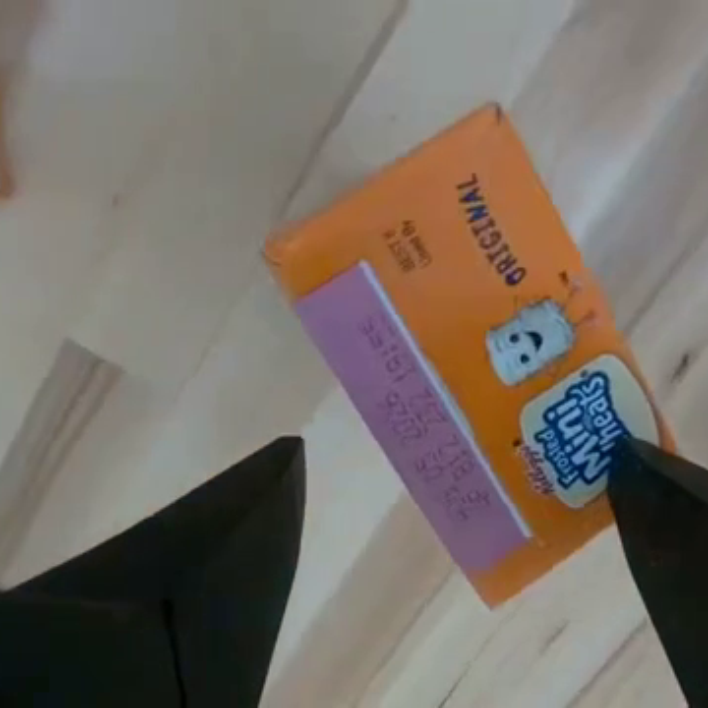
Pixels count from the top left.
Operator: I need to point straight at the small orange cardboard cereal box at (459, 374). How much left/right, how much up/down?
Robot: 0.2 centimetres left, 1.7 centimetres up
